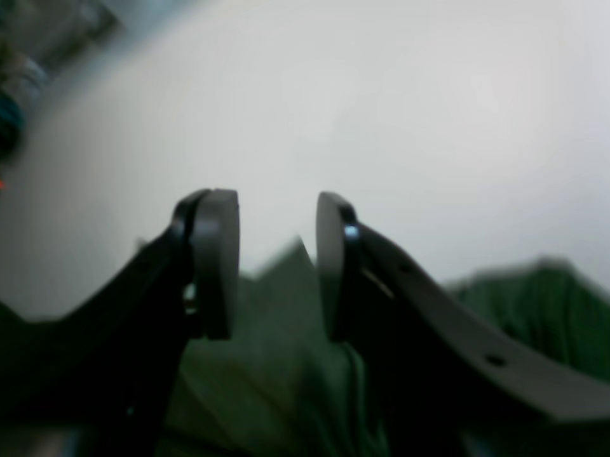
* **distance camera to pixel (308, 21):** 30 centimetres
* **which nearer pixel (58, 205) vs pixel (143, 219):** pixel (143, 219)
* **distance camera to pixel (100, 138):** 45 centimetres
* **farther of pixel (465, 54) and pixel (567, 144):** pixel (465, 54)
